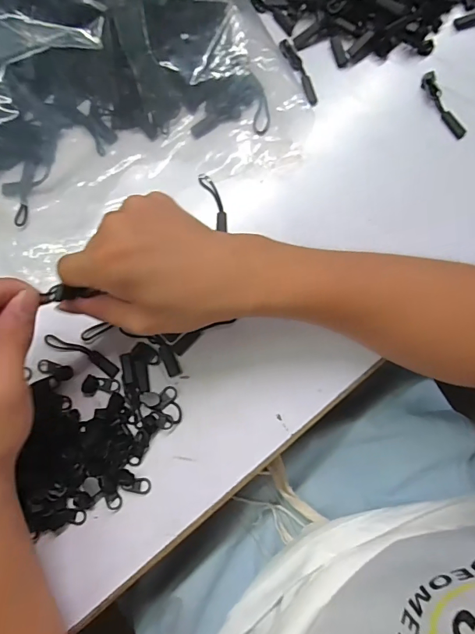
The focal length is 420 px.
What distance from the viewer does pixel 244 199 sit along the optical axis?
33.7 cm

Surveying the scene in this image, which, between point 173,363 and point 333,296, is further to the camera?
point 173,363

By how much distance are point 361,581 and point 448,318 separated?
0.20 m

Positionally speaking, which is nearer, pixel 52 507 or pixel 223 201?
pixel 52 507

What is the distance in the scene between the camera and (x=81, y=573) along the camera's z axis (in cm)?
29.0

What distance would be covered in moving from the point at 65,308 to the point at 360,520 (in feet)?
0.97

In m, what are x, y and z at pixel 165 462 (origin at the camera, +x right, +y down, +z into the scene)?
(-0.053, 0.106, 0.304)

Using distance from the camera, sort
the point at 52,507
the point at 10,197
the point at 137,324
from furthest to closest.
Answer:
the point at 10,197 → the point at 52,507 → the point at 137,324

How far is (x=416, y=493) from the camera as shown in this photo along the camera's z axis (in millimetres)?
375

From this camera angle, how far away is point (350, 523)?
359mm

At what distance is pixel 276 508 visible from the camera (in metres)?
0.40

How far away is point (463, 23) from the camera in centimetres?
36.0

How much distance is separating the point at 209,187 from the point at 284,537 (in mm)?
324

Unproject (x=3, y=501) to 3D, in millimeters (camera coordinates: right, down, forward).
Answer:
(-133, 105, 237)

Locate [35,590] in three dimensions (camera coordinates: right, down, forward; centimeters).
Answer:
(-12.5, 16.9, 25.8)

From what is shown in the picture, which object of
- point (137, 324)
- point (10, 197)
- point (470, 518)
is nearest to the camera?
point (137, 324)

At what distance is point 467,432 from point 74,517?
336 millimetres

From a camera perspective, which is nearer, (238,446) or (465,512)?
(238,446)

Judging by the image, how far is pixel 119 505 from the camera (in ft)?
0.98

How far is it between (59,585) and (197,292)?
23.0 centimetres

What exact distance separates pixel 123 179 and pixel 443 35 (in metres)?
0.30

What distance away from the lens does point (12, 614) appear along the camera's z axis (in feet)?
0.79

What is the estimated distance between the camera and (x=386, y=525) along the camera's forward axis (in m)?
0.35
